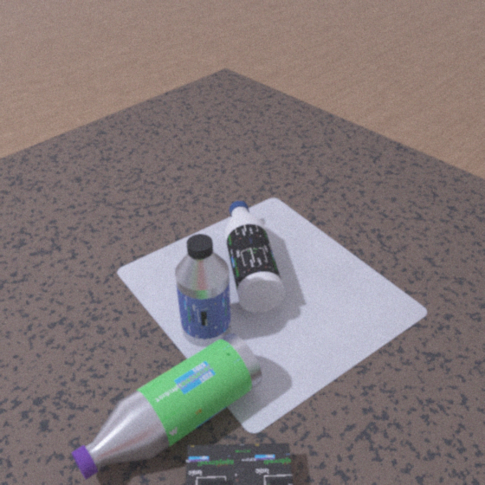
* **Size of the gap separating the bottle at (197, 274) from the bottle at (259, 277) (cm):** 1.5
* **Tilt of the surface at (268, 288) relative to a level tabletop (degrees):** 90
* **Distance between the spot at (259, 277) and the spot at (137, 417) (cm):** 23.9
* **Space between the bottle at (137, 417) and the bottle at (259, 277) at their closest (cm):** 7.2
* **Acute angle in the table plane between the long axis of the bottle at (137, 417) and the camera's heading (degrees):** 52
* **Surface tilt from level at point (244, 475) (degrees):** 0
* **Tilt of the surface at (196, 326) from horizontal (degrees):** 90
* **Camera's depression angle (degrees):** 41
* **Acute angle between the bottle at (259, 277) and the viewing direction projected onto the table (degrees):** 9
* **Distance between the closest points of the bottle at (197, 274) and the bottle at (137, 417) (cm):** 2.6
